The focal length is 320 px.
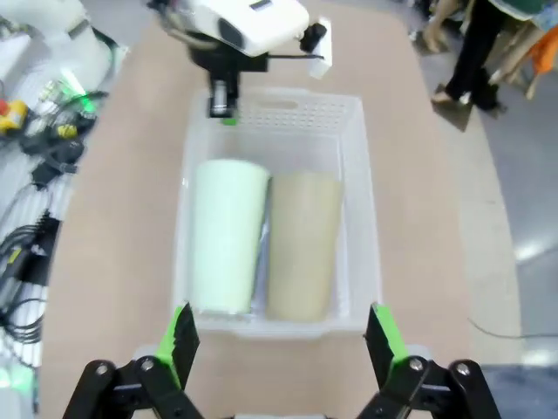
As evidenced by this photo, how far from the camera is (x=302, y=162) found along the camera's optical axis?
44.5cm

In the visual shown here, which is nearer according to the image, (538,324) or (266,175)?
(266,175)

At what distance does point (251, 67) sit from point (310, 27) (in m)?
0.072

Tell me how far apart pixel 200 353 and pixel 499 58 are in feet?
7.330

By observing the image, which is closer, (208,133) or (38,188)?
(208,133)

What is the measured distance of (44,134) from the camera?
556 mm

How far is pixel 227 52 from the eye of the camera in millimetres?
257

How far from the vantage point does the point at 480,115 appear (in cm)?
172.3

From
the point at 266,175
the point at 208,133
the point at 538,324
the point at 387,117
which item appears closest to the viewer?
the point at 266,175

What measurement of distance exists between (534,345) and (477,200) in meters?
0.860

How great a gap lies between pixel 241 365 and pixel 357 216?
0.226 metres

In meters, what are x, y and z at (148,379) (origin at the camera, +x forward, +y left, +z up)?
(0.082, 0.040, -0.047)

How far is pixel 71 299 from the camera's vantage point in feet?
1.155

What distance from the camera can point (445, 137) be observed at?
1.611 meters

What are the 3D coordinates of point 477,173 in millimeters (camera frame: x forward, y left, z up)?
(1542, -1108, 272)

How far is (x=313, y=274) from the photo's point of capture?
1.029 ft

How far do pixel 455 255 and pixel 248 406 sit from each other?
0.350m

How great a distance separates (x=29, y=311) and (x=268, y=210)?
1.722ft

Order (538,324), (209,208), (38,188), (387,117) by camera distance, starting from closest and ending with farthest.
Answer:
(209,208)
(387,117)
(38,188)
(538,324)

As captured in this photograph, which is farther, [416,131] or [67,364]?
[416,131]

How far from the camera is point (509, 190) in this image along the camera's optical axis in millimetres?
1524

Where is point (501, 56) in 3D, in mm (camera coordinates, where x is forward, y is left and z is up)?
(1466, -1402, 1048)

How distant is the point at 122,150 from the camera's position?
438mm
